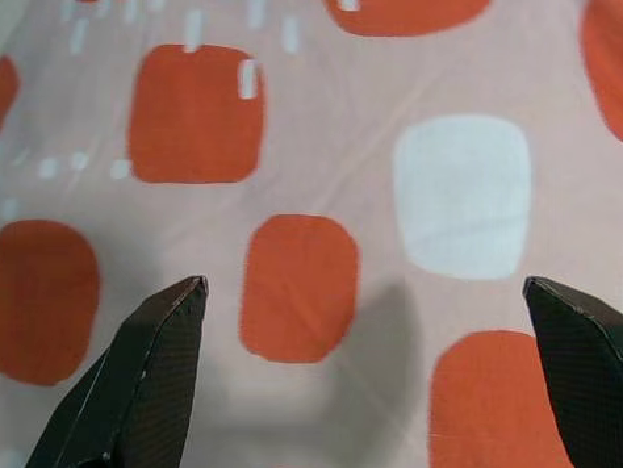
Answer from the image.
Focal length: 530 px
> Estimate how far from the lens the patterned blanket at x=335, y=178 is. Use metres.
0.173m.
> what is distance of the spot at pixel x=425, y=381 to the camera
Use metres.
0.155m.
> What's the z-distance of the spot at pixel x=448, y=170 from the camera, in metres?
0.169m.
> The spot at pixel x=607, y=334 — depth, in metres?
0.084m.
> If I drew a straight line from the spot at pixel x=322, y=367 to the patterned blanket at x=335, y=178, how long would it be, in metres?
0.060m.
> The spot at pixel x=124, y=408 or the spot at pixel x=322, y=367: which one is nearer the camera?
The spot at pixel x=124, y=408.
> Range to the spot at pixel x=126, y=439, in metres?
0.072m.
